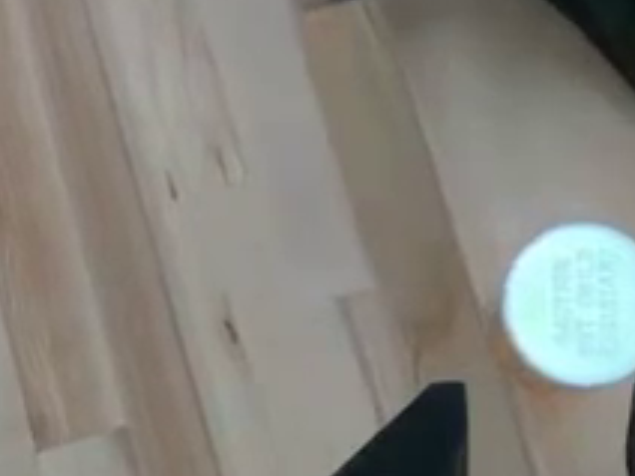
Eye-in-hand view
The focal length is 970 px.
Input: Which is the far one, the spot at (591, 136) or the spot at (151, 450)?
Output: the spot at (151, 450)
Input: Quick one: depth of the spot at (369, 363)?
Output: ~18.6 inches
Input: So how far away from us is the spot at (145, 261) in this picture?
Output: ~19.4 inches
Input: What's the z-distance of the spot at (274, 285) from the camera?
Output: ~19.1 inches
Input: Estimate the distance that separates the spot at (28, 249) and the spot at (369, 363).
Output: ~6.9 inches
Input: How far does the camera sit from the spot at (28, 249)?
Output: ~19.6 inches
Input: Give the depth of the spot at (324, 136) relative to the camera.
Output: ~19.6 inches
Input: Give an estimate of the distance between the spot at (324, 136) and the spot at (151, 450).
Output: ~6.9 inches
